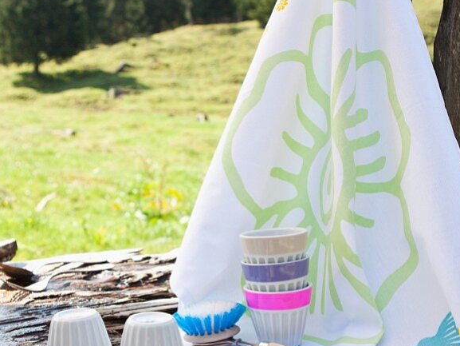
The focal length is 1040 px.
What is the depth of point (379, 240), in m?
1.13
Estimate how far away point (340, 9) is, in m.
1.15
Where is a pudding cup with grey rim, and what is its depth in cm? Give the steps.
Position in the image: (273, 245)
Edges: (242, 247), (307, 241)
Span in pixels = √((307 − 242)² + (247 − 241)²) = 65 px
True span ≈ 6.7 cm
Depth = focal length × true span / span in pixels = 1040 × 6.7 / 65 = 107.2 cm
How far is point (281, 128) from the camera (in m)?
1.19
